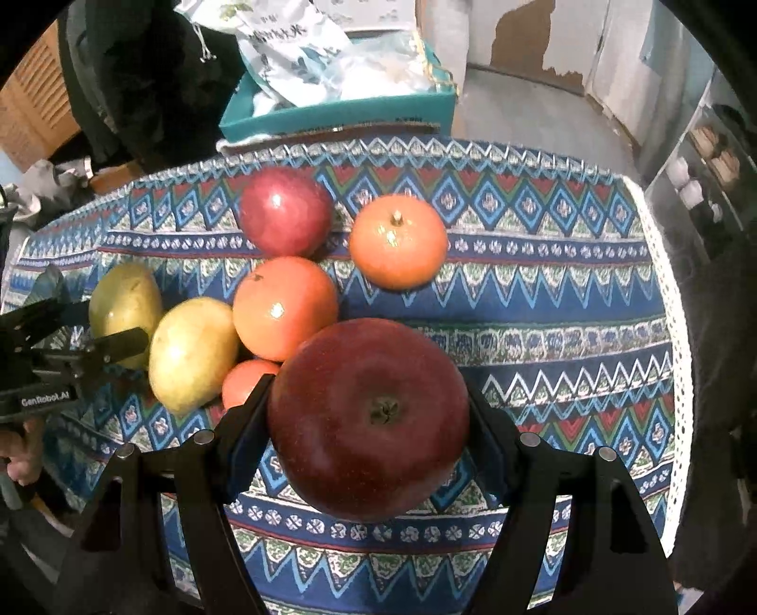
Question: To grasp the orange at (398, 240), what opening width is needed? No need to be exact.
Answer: 6 centimetres

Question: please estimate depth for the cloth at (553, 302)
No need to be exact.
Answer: 19 centimetres

